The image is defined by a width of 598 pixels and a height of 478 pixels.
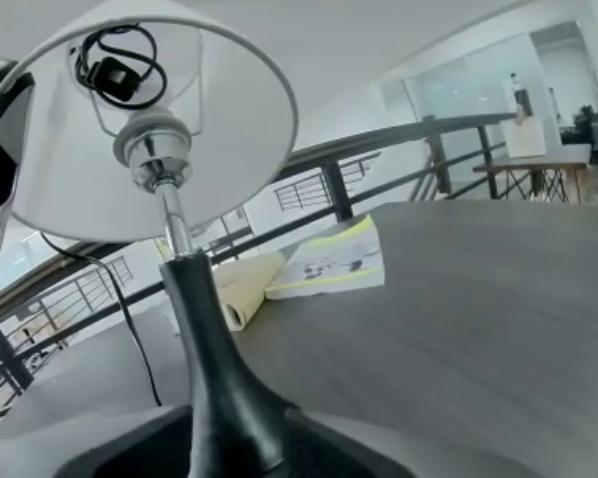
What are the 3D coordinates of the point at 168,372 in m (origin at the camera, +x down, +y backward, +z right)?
(0.179, -0.256, -0.172)

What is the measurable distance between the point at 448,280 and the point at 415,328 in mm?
104

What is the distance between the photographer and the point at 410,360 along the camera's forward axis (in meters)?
0.194

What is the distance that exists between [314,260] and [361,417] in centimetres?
33.5

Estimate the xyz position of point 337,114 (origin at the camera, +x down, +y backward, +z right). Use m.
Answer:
(-2.129, -4.087, 0.709)

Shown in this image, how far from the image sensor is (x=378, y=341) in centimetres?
23.0

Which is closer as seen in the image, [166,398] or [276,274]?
[166,398]

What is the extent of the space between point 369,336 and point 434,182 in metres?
3.892

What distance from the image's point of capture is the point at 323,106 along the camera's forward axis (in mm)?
3963

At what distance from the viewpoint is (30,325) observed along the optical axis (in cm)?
207.2

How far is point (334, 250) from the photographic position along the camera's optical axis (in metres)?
0.489

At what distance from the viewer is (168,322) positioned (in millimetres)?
428

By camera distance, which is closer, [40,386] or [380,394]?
[380,394]

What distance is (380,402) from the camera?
15.9 centimetres

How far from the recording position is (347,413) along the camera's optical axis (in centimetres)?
15.6

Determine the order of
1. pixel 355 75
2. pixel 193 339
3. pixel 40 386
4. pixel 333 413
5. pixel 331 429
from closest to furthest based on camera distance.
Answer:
pixel 331 429, pixel 193 339, pixel 333 413, pixel 40 386, pixel 355 75

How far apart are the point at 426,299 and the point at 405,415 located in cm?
15.7

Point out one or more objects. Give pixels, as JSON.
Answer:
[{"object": "shade", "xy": [247, 121]}]
